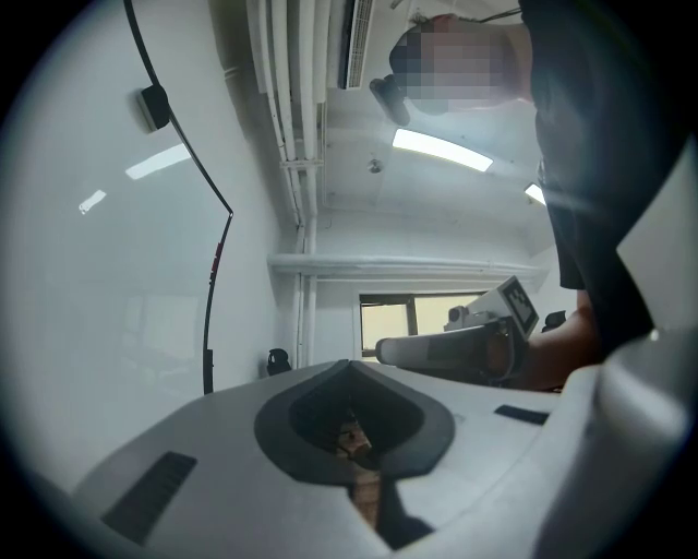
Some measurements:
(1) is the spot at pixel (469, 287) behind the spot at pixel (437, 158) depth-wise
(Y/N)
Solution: Y
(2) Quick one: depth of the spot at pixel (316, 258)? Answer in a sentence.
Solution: In camera coordinates, the spot at pixel (316, 258) has a depth of 1.9 m.
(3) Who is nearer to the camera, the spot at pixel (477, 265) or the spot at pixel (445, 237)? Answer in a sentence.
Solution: Between the spot at pixel (477, 265) and the spot at pixel (445, 237), the lens is nearest to the spot at pixel (477, 265).
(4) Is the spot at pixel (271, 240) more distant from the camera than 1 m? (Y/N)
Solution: Y
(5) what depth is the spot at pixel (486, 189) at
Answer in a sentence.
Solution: Relative to the camera, the spot at pixel (486, 189) sits at a depth of 2.2 m.
